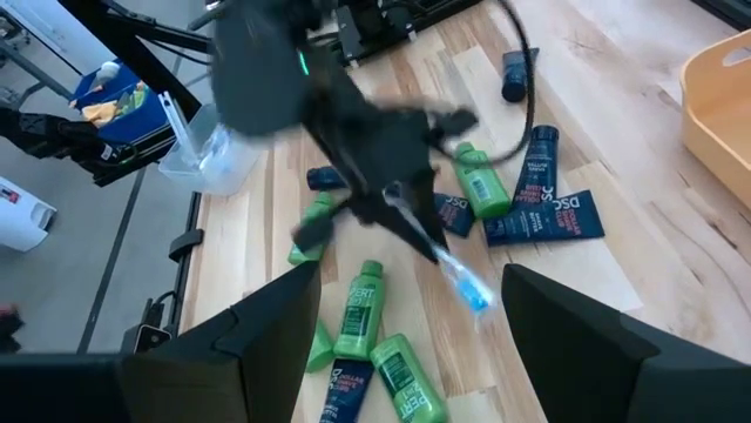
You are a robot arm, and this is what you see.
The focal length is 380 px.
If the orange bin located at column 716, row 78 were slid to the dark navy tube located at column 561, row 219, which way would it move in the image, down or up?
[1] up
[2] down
2
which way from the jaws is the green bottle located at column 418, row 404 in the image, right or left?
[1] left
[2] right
2
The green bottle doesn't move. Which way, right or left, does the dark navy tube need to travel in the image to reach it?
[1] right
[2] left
2
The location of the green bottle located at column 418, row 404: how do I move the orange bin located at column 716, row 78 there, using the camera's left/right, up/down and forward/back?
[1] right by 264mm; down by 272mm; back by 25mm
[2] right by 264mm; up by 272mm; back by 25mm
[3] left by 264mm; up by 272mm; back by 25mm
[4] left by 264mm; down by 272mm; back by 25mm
4
